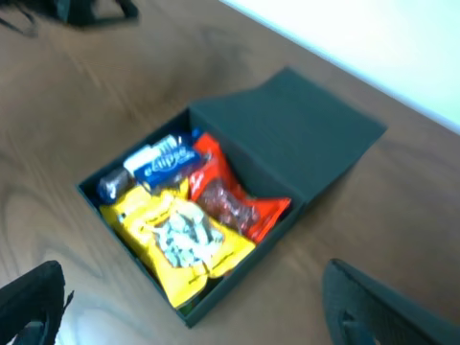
[request] Turning the photo 90 degrees so its left edge becomes the bottom, would the lid be above or below the gripper?
[reply] above
[request] If the camera panned left, would the lid's distance from the centre of the view grow?
[reply] yes
